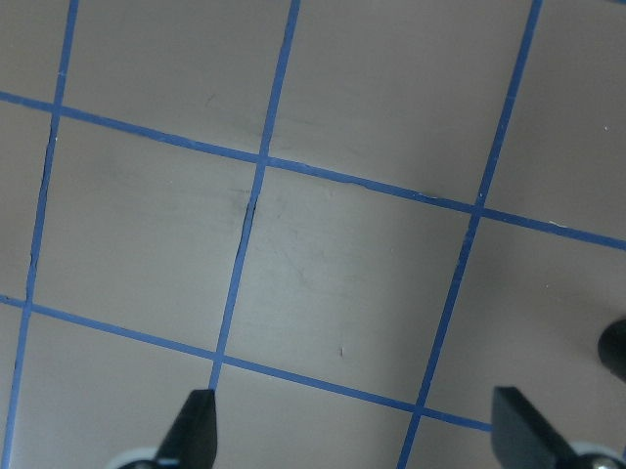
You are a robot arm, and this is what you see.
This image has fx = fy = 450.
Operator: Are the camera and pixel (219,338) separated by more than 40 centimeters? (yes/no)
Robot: Yes
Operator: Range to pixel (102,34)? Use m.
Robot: About 0.49 meters
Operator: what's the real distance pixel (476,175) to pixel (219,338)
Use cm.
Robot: About 34 centimeters
